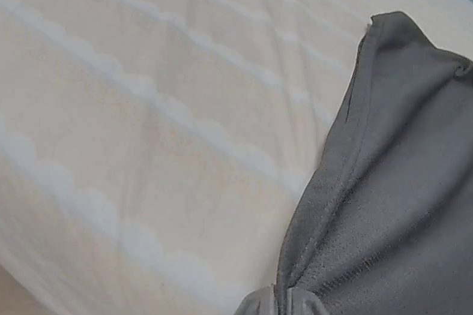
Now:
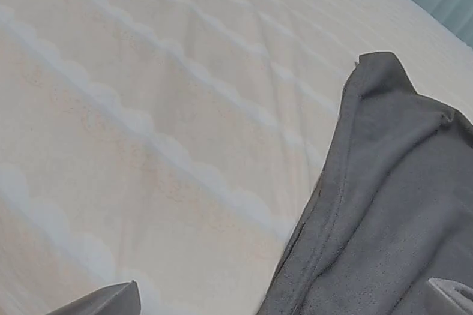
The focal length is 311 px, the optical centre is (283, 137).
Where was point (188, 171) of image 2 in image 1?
[191, 127]
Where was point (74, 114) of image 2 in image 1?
[79, 83]
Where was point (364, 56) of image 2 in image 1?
[375, 17]
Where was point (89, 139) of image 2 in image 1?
[93, 103]
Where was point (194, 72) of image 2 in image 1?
[196, 39]
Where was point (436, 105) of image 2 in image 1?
[452, 57]
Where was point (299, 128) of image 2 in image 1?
[305, 85]
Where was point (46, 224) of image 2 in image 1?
[51, 182]
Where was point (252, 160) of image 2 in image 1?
[256, 115]
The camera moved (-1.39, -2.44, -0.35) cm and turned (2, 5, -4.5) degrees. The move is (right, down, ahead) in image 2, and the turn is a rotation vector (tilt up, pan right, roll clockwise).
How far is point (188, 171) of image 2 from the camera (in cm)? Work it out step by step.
Same point in image 1: (191, 127)
Lens distortion: small
Without the rotation = (191, 127) rotated by (-2, -5, 4.5) degrees = (161, 129)
Disparity in y = 129 - 171 = -42 px
Pixels from centre = 129 - 137 = -8 px
Depth = (focal length × move down - pixels from centre × move ahead) / disparity = (311 × (-2.44) - (-8) × (-0.35)) / (-42) = (-758.84 - 2.8) / (-42) = -761.64 / (-42) = 18.1 cm
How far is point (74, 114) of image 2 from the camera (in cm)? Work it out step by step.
Same point in image 1: (79, 83)
Lens distortion: too large to triangulate
Estimated depth ≈ 16.2 cm
